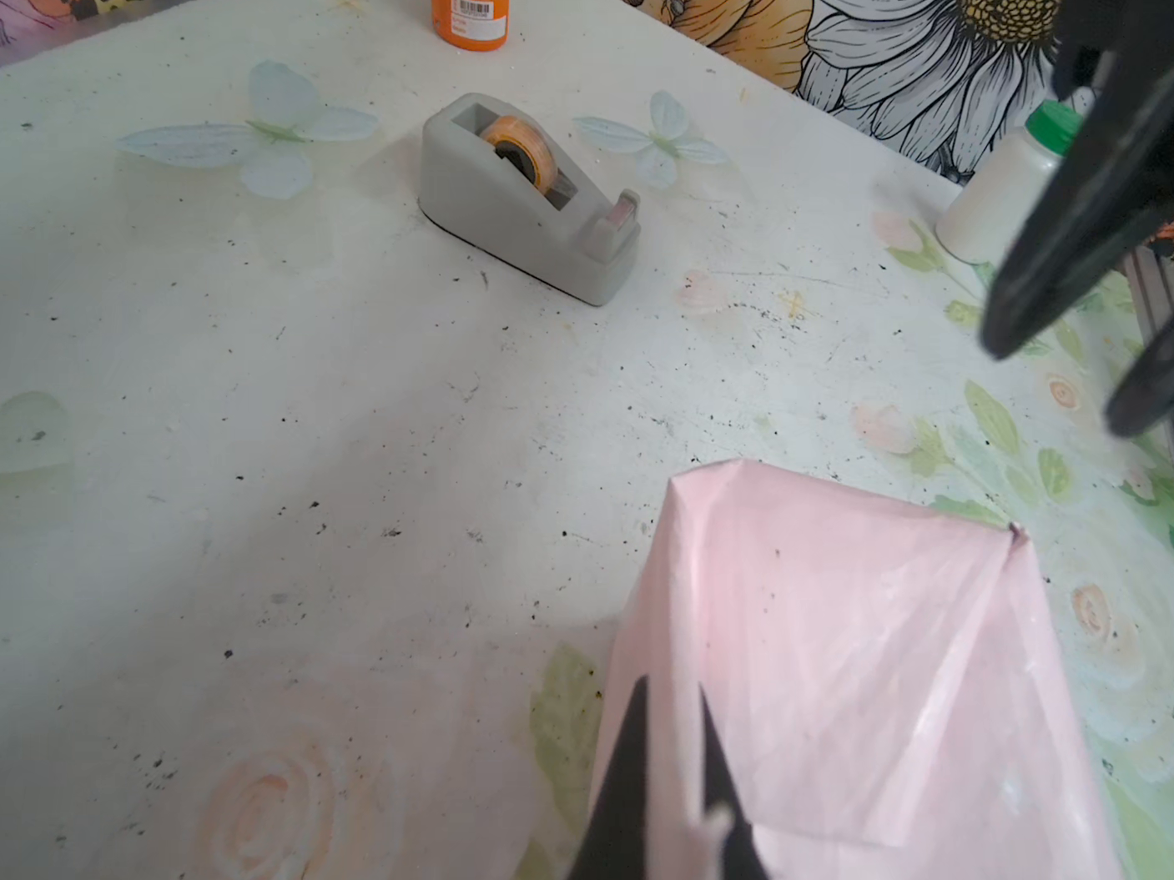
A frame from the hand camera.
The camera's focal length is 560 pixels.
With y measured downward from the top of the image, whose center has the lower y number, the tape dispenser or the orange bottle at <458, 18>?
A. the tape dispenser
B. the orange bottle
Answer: B.
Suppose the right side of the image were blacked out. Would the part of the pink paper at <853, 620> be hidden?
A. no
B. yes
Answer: B.
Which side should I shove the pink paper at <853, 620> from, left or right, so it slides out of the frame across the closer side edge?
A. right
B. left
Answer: B.
